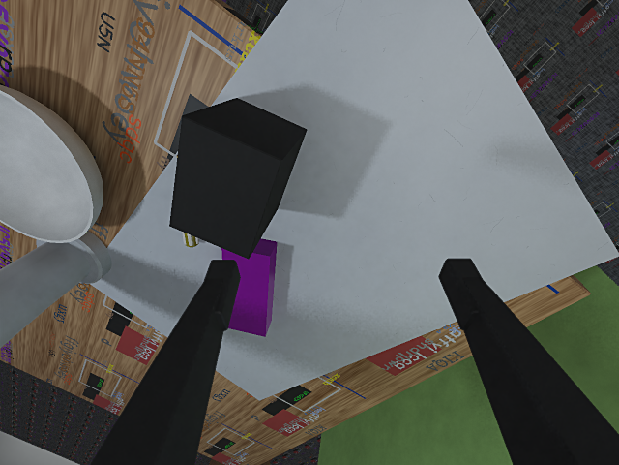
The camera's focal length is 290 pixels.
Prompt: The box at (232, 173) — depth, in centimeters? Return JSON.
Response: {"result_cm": 19.1}

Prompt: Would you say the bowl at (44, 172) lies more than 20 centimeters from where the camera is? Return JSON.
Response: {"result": true}

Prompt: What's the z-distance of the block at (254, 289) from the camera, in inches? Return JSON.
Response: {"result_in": 13.1}

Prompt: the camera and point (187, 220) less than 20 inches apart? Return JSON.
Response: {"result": true}

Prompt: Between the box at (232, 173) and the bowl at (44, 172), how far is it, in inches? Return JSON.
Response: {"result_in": 11.4}

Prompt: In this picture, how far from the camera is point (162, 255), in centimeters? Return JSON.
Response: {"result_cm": 37.0}

